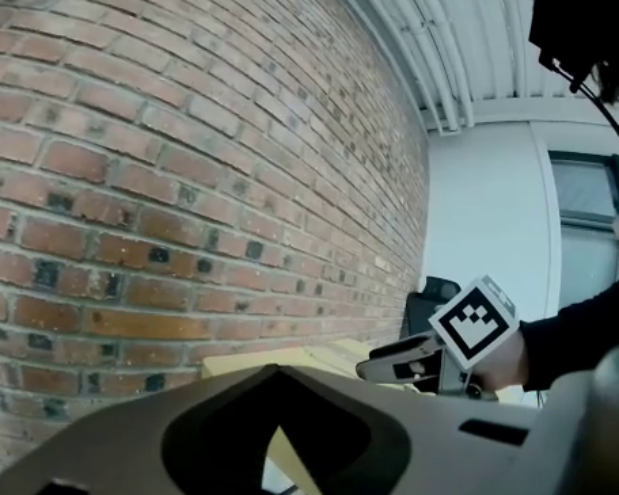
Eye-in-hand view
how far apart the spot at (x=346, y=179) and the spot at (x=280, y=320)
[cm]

52.0cm

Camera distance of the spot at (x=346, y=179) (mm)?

714mm

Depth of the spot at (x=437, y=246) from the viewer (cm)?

174.9cm

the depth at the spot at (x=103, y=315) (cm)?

21.2cm

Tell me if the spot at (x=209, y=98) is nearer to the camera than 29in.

Yes

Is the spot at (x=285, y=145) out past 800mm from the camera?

No

